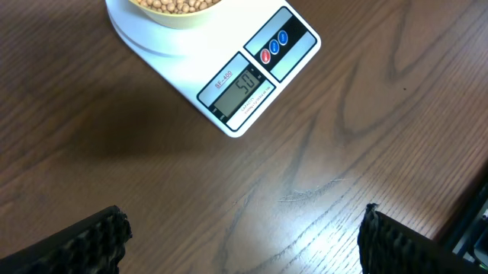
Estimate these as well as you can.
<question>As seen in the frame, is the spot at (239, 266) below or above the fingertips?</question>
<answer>below</answer>
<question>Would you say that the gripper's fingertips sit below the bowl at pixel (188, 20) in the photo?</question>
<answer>yes</answer>
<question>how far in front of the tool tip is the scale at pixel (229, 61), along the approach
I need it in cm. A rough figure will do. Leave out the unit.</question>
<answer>20</answer>
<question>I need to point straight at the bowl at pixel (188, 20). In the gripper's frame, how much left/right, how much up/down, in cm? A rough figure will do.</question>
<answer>left: 5 and up: 7</answer>
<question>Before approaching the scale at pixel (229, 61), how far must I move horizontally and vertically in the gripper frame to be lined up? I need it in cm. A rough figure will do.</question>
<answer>left: 2 and up: 3</answer>
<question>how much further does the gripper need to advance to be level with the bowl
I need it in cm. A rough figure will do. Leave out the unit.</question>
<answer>16</answer>
